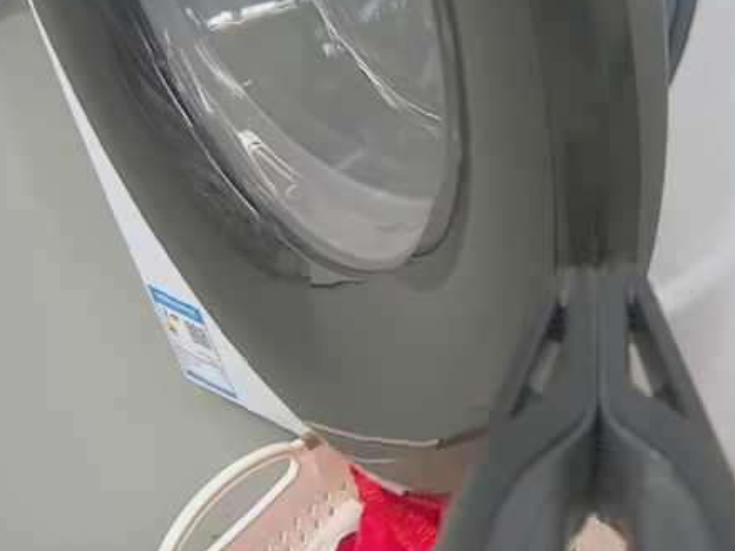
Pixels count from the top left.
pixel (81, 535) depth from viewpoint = 746 millimetres
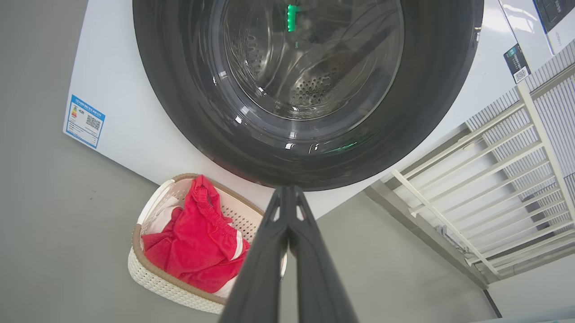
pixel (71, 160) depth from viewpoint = 433 millimetres
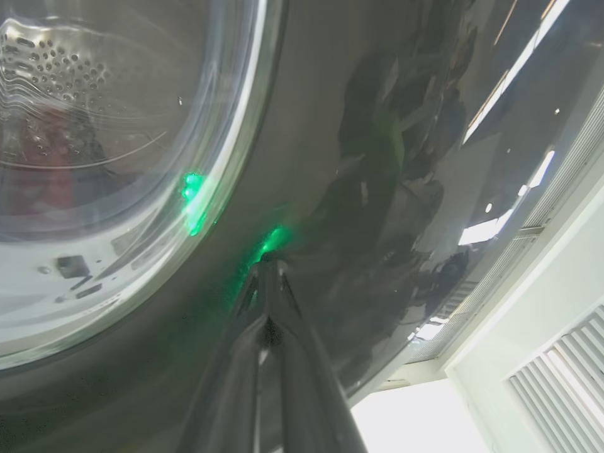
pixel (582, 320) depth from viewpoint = 1874 millimetres
